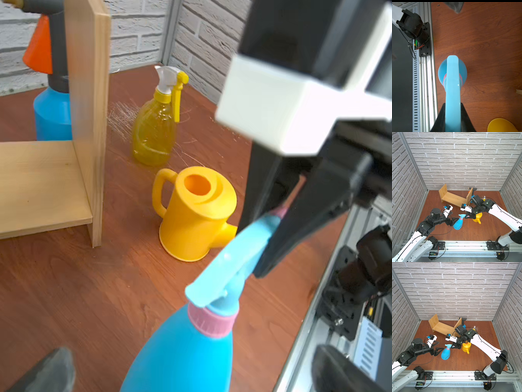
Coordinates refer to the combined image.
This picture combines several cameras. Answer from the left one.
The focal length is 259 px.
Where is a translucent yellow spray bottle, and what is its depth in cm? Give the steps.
Location: (155, 132)
Opposite edges: (144, 165), (173, 67)
Apparent size = √((173 - 144)² + (165 - 67)²) = 102 px
True size ≈ 18.4 cm
Depth = focal length × true size / apparent size = 259 × 18.4 / 102 = 46.7 cm
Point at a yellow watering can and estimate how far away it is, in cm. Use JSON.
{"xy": [198, 215], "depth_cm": 35.2}
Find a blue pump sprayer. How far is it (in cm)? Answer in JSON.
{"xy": [51, 108], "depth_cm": 39.8}
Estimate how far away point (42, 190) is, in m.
0.340
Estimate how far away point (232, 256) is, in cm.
13.6
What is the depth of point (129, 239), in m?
0.426
